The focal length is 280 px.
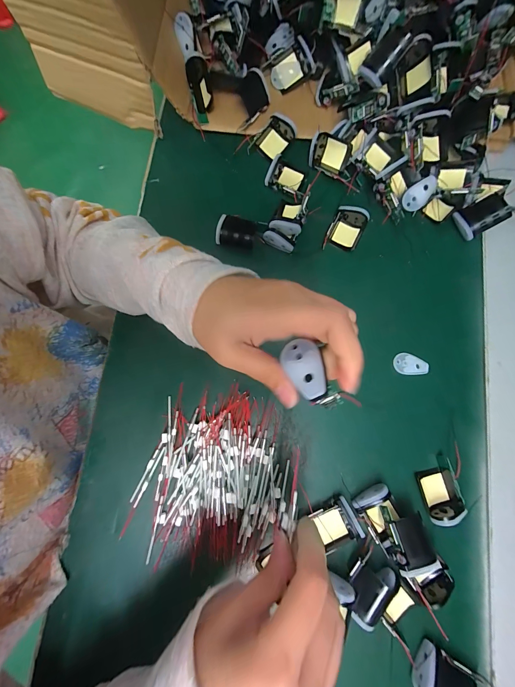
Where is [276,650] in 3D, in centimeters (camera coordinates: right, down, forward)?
(0.8, 13.6, 12.4)

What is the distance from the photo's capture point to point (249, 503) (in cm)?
26.6

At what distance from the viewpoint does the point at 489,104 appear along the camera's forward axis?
11.61 inches

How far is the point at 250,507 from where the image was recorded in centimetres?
26.5

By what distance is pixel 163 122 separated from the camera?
0.331 m

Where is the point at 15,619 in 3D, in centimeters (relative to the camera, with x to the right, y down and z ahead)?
(-18.5, 21.1, 21.5)

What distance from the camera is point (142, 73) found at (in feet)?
0.929

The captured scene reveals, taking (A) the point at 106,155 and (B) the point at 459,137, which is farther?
(A) the point at 106,155

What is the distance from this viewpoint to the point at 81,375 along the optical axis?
0.931 ft

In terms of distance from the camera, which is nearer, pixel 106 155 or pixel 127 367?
pixel 127 367

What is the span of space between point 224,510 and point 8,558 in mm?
162

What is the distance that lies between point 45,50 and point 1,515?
0.487m

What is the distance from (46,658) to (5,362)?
25.4 centimetres

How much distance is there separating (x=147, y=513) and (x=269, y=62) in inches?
20.06

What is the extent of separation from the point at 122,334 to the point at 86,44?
0.305 m

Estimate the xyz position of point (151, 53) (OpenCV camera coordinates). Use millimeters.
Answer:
(-105, -288, 278)

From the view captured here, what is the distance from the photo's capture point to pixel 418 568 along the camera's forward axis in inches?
9.26

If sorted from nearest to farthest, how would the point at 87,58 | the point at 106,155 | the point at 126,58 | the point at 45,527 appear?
the point at 45,527
the point at 126,58
the point at 87,58
the point at 106,155

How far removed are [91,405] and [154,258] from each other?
189mm

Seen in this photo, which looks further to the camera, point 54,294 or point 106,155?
point 106,155

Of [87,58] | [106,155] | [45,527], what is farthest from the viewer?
[106,155]

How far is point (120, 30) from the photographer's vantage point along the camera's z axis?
255mm

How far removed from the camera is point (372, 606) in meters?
0.236
